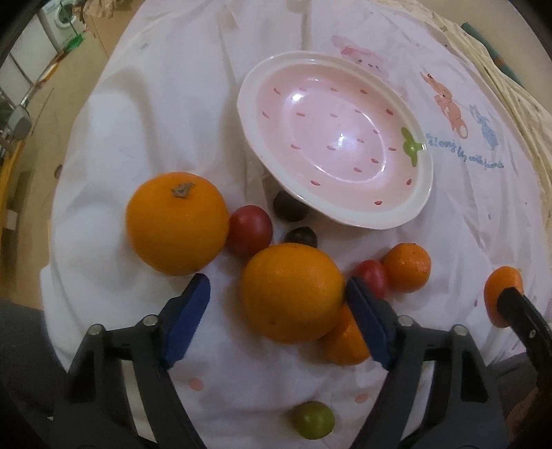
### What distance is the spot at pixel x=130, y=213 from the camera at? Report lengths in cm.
9.1 cm.

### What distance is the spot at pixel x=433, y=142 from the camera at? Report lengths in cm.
20.4 cm.

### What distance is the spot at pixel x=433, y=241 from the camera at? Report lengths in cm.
17.0 cm.

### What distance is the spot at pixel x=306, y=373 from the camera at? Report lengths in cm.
12.1 cm.

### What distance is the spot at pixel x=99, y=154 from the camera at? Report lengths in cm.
11.5 cm.

